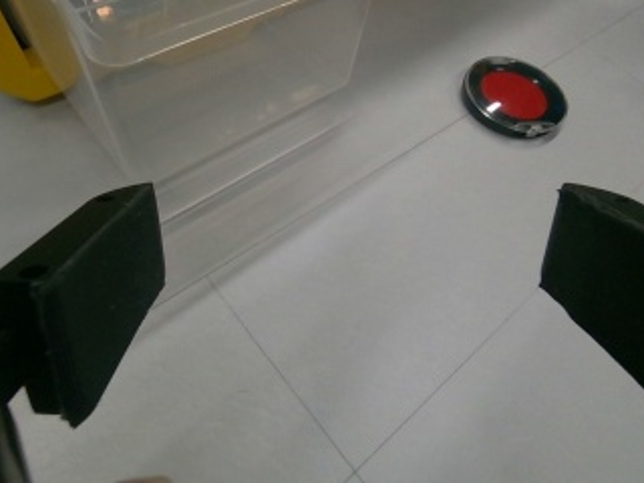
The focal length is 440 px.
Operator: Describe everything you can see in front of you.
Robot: Two dark gripper fingers are open over a light grey surface marked with thin straight lines. A clear plastic container stands at the upper left with something yellow at the edge beside it, and a round black compact-like item with a red centre lies at the upper right. A small tan patch shows at the bottom edge.
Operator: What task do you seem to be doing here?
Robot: Possibly picking up the round red-and-black item, perhaps to put it in the clear container.
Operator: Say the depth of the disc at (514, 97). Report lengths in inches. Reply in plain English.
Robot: About 9.9 in.
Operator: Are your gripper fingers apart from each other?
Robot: Yes, there is a wide gap between them.
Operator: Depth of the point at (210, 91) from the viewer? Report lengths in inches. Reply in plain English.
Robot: Roughly 7.3 in.
